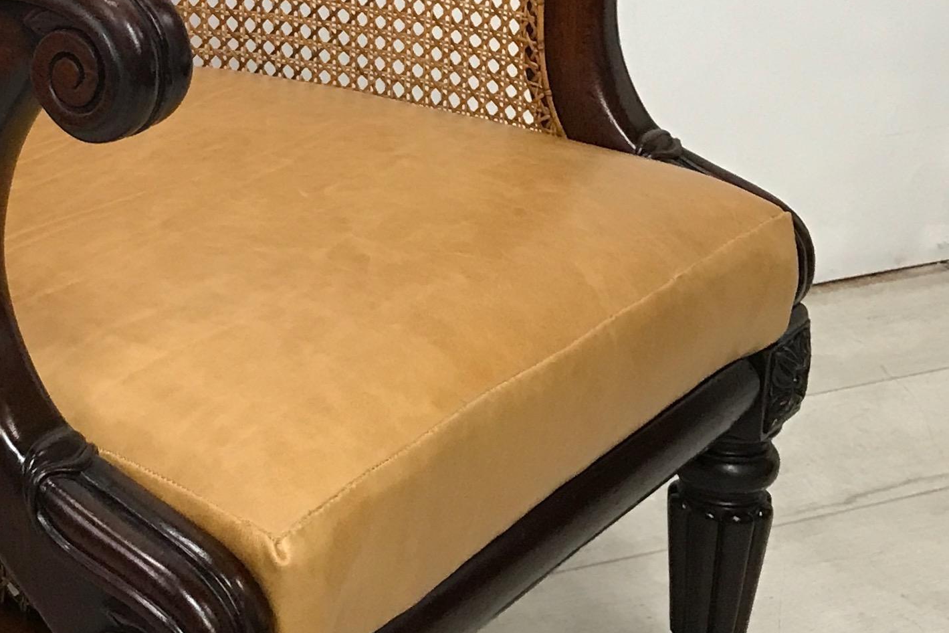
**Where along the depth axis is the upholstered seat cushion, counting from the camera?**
1.74 metres

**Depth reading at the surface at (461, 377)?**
1.72 metres

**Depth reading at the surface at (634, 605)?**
2.45 metres

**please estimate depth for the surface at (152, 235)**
1.85 metres

